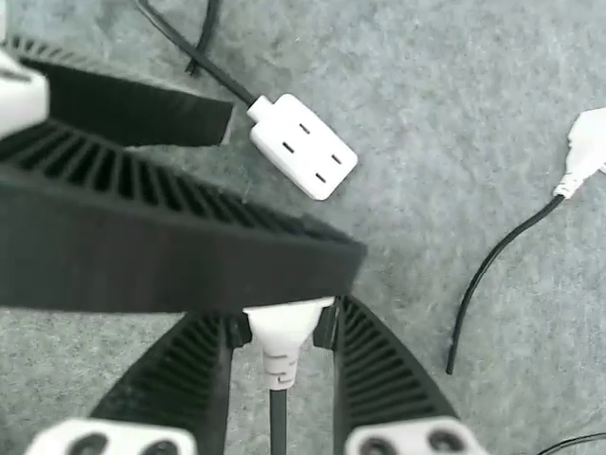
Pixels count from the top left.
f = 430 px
Estimate the real-world distance between the surface at 429,230 and the surface at 516,22.
Close to 5.2 in.

How far does the surface at 398,172 lie from the point of view of this shot?
I'd estimate 9.4 in.

Taking 23 in as the threshold, is the surface at 466,13 beyond it from the camera?
no

So how far away from us is the surface at 393,421 in this picture?
Its depth is about 3.1 in.

From the camera, how far is the surface at 513,216?
10.3 in or so.

I'd like the distance from the camera to the surface at 345,98.
The camera is 9.0 in from the surface at 345,98.

